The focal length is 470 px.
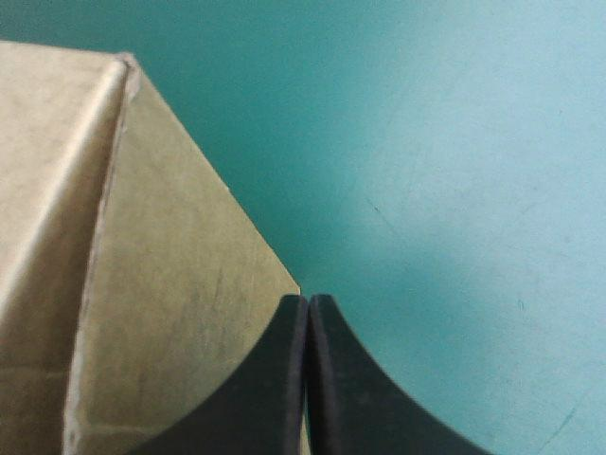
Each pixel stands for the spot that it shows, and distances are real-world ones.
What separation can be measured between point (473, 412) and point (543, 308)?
0.060 metres

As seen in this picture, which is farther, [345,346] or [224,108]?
[224,108]

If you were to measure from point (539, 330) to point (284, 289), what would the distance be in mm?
123

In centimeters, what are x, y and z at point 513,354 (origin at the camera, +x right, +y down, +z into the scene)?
(10.1, 7.1, 22.5)

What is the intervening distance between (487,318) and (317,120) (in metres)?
0.134

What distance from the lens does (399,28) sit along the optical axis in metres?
0.252

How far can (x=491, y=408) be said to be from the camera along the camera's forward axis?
0.226 metres

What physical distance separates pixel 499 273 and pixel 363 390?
0.176m

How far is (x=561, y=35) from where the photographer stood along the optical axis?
230 millimetres

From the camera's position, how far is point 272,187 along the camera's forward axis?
264 mm

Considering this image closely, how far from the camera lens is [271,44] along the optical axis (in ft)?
0.887

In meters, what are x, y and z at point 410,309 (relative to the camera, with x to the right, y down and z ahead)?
(0.055, 0.053, 0.239)

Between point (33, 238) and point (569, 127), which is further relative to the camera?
point (569, 127)

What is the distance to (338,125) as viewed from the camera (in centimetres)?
25.6

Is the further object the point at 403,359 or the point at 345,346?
the point at 403,359

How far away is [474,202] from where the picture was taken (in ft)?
0.772

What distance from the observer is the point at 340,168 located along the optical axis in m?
0.255
